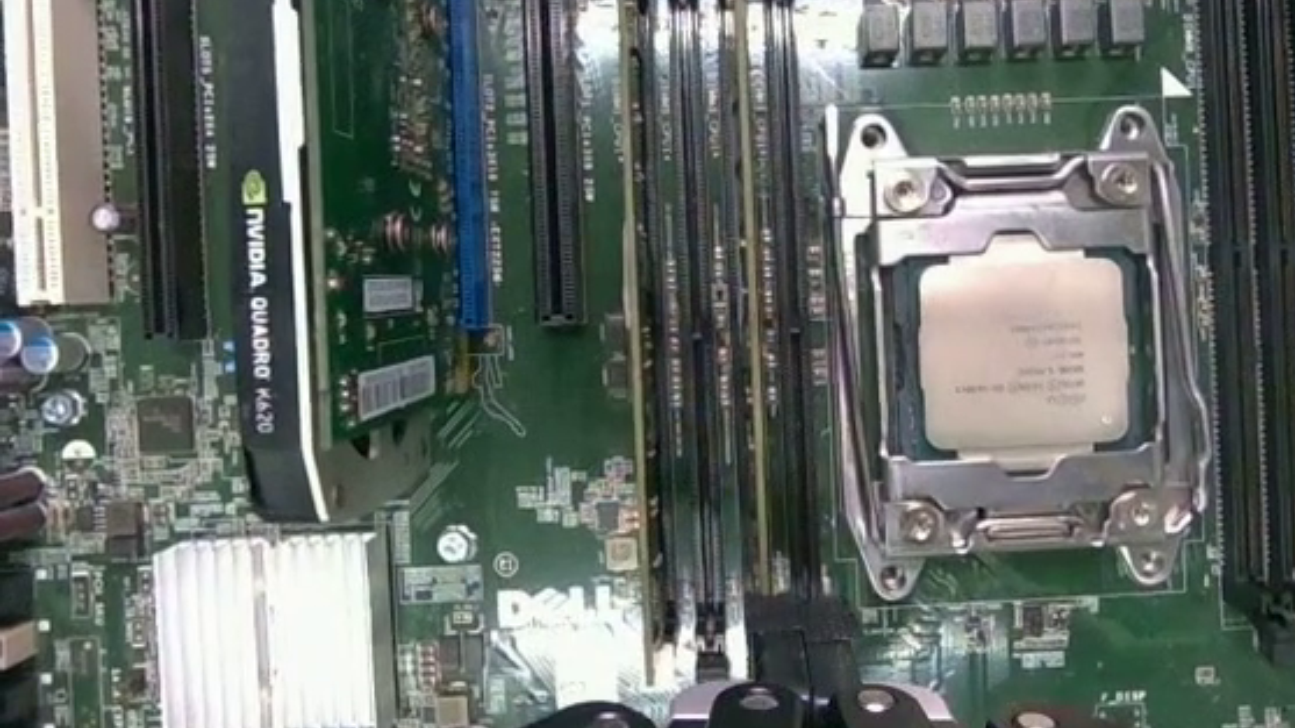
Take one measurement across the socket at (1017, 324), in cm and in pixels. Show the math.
Physical span ≈ 8.4 cm
Endpoints: (1010, 153), (1028, 551)
Span in the image = √((1028 − 1010)² + (551 − 153)²) = 398 px
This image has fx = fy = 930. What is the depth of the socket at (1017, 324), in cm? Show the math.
Depth = focal length × physical span ÷ span in the image = 930 × 8.4 ÷ 398 = 19.6 cm
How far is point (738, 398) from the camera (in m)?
0.20
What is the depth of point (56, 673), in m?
0.20
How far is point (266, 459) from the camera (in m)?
0.13
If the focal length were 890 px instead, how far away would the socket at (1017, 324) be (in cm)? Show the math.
Depth = focal length × physical span ÷ span in the image = 890 × 8.4 ÷ 398 = 18.8 cm
